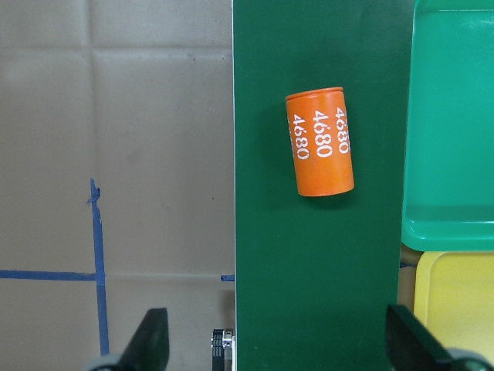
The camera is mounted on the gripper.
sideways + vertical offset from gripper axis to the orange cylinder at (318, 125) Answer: Right by 4.1 centimetres and up by 9.4 centimetres.
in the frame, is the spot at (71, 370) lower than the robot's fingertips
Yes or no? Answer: Yes.
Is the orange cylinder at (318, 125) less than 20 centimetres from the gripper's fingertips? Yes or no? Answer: Yes.
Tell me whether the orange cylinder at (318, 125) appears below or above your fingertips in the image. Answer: Above.
